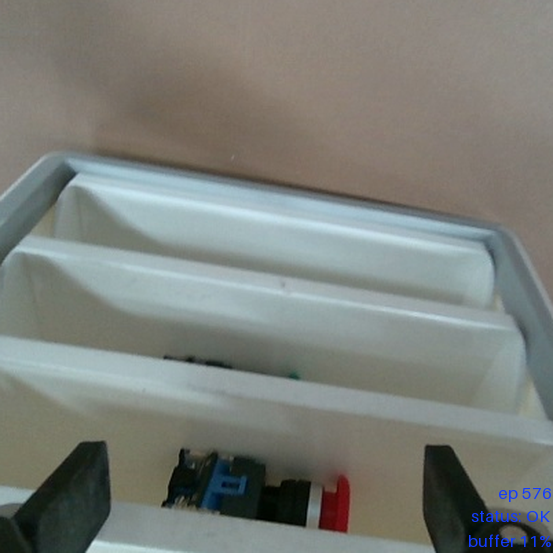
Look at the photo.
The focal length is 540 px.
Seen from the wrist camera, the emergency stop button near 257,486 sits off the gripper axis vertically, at 3.5 centimetres down.
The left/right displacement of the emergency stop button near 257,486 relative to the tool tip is 0.8 centimetres left.
